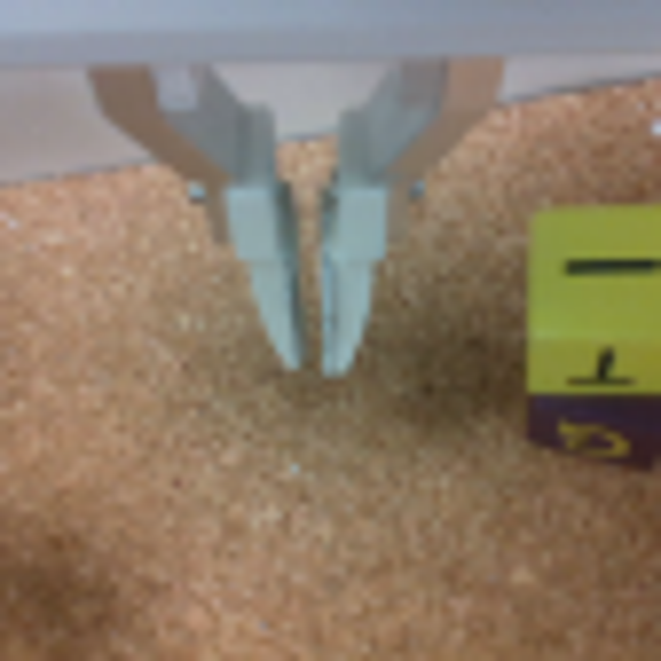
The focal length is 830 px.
Operator: Please compare the yellow block at pixel (601, 295) and the dark brown block at pixel (601, 444) and say which is nearer to the camera.
Robot: the yellow block
Operator: Range to the spot at (491, 310) (cm)? A rough figure will do.
Robot: 26 cm
Operator: Between the yellow block at pixel (601, 295) and the dark brown block at pixel (601, 444), what's the distance (cm)? A rough figure will do.
Robot: 5 cm
Operator: Distance between the spot at (491, 310) and the spot at (232, 601) please
In cm, please. A rough figure will do.
Robot: 12 cm
Operator: Any idea how far the spot at (200, 594) is from the spot at (19, 350) (cm)? A rough figure will do.
Robot: 11 cm
Operator: how far away is the spot at (625, 625) from the camera in this shot
In cm, please. A rough figure will do.
Robot: 22 cm
Operator: Depth of the spot at (232, 601) from the viewer (cm)? A rough figure will do.
Robot: 24 cm
